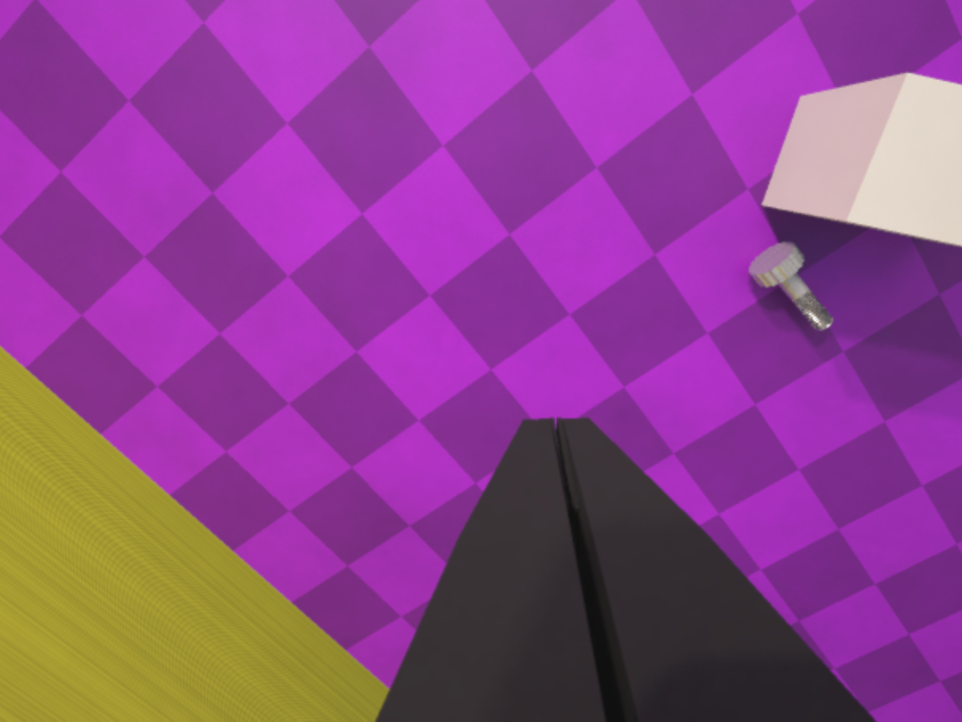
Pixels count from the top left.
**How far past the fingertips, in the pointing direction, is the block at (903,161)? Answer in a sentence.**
The forward distance from the fingertips along the tool axis to the block at (903,161) is 43 millimetres.

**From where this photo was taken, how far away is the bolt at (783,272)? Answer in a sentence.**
The bolt at (783,272) has a depth from the camera of 199 millimetres.

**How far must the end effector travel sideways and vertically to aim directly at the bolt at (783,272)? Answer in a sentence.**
Depth aside, aligning with the bolt at (783,272) needs a move of 94 millimetres right and 26 millimetres up.

